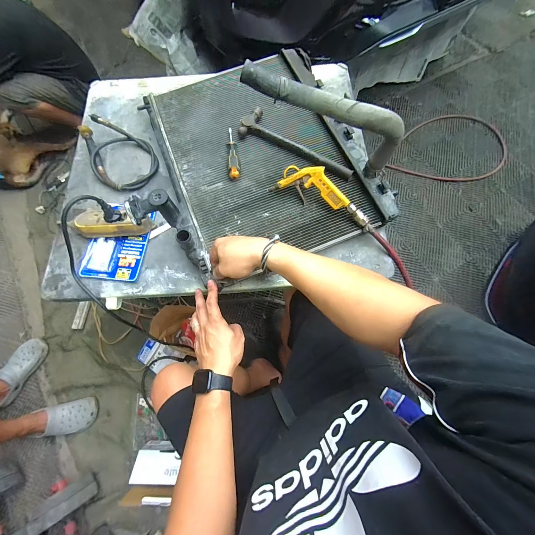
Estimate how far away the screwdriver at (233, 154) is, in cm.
58.7
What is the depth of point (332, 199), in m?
0.522
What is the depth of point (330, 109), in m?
0.451
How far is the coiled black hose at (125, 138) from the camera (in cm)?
65.4
